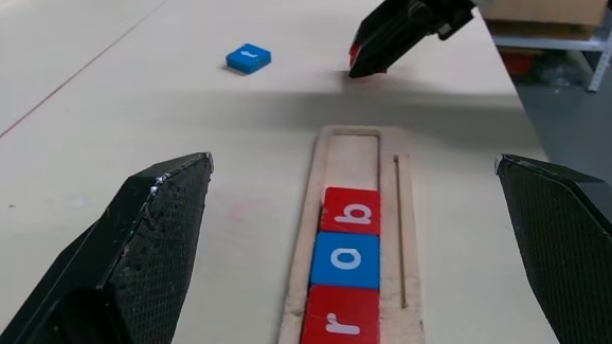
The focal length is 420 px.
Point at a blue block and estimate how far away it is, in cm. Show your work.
Location: (345, 260)
Edges: (314, 257), (378, 262)
Size in the image = sqrt((378 - 314)**2 + (262 - 257)**2) = 64 px
Physical size ~ 3.0 cm
Distance from the camera = focal length * physical size / size in the image = 420 * 3.0 / 64 = 19.7 cm
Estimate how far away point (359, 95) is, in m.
0.341
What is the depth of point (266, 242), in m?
0.222
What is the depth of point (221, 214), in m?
0.238
